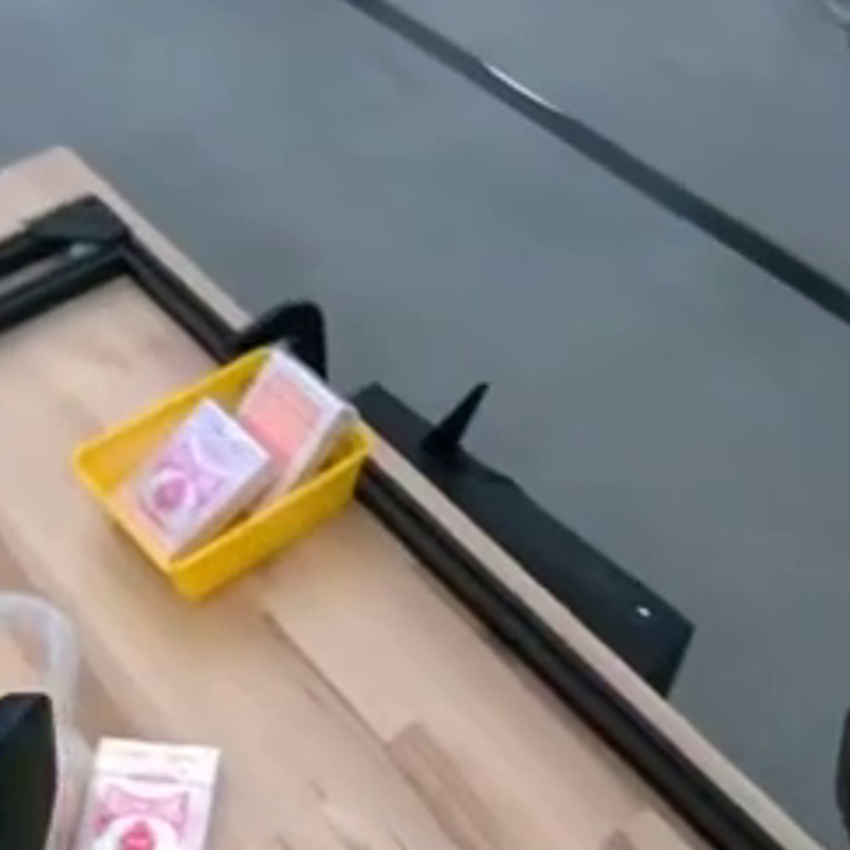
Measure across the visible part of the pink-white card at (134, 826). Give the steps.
Physical size ≈ 6.4 cm
Endpoints: (83, 818), (204, 838)
Size in pixels = sqrt((204 - 83)^2 + (838 - 818)^2) = 123 px
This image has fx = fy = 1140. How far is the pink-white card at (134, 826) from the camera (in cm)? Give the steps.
Distance = focal length * physical size / size in pixels = 1140 * 6.4 / 123 = 59.3 cm
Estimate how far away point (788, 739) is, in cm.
157.4
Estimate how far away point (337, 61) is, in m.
2.612
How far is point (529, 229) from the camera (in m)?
2.244
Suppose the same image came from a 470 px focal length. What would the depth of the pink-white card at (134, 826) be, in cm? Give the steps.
Distance = focal length * physical size / size in pixels = 470 * 6.4 / 123 = 24.5 cm
